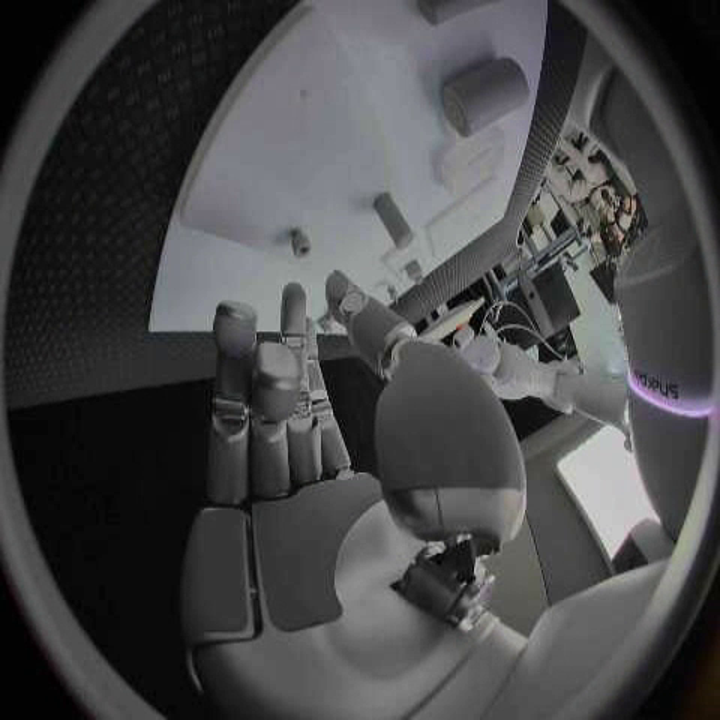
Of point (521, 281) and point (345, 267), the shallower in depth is point (345, 267).
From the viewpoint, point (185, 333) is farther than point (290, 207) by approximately 0.049 m.
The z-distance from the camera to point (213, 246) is 0.109 m.
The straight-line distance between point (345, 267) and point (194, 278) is 0.158 m.
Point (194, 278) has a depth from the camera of 0.120 m.
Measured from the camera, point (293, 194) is 0.109 m away.
